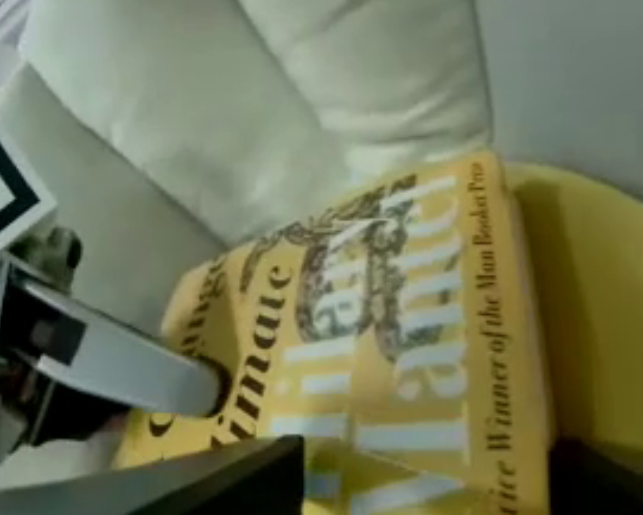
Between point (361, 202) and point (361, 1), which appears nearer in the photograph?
point (361, 202)

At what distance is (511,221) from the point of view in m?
0.098

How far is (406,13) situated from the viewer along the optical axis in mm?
184

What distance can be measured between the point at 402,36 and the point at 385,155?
3.38 inches

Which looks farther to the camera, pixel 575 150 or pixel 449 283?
pixel 575 150

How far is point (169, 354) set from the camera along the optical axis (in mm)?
154

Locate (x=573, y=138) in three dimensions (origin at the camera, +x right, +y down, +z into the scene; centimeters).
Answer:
(12.9, -6.6, 15.3)

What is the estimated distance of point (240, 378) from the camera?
0.139 m

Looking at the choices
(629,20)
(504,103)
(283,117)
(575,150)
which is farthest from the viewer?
(283,117)

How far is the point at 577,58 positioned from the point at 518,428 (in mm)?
168

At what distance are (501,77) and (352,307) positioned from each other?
0.163 metres

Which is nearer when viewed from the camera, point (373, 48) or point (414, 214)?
point (414, 214)

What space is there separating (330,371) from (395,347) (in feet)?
0.077

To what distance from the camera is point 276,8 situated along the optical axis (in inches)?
8.79

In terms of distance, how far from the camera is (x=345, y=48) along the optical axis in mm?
221

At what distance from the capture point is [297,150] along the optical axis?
287 mm

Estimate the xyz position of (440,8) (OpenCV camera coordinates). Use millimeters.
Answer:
(59, -143, 173)

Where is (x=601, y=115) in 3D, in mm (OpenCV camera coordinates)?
(131, -73, 132)

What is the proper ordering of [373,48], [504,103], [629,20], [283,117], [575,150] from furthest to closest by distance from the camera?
1. [283,117]
2. [373,48]
3. [504,103]
4. [575,150]
5. [629,20]

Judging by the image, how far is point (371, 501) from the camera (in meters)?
0.081

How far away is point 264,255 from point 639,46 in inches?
7.39

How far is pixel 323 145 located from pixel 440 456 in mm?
248

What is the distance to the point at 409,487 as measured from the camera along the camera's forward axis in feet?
0.253
